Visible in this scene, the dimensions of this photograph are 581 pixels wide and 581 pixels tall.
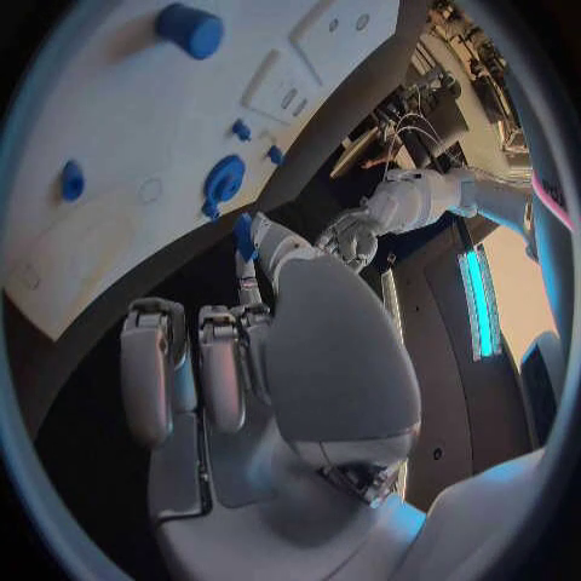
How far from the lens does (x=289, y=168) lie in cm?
35.0

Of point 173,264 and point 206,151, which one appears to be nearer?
point 206,151

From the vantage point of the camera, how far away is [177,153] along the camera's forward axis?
102mm

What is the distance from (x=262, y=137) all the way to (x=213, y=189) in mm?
85

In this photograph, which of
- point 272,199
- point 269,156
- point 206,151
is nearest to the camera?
point 206,151

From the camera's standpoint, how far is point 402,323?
176.8cm

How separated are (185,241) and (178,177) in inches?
4.88

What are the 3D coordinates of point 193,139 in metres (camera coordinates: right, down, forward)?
(-0.080, -0.104, 0.105)

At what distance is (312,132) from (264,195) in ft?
0.532

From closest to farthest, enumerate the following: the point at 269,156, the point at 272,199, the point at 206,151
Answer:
the point at 206,151, the point at 269,156, the point at 272,199

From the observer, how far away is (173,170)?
11.2 cm

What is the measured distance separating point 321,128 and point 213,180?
0.874ft

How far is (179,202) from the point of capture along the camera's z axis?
15.0cm

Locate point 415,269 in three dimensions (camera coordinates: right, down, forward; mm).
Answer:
(2019, -265, 2059)

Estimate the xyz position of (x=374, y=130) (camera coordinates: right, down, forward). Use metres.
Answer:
(0.797, -1.155, 1.067)

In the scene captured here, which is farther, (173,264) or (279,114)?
(173,264)

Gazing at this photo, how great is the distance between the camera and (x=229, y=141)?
0.142m

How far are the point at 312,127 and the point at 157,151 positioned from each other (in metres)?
0.281

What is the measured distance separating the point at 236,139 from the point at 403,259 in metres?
3.041

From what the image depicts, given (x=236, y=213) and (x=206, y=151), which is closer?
(x=206, y=151)

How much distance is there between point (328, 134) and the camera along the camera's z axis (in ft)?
1.112

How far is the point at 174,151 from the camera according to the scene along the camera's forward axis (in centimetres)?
9.8

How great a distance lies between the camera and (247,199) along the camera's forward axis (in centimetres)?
30.3
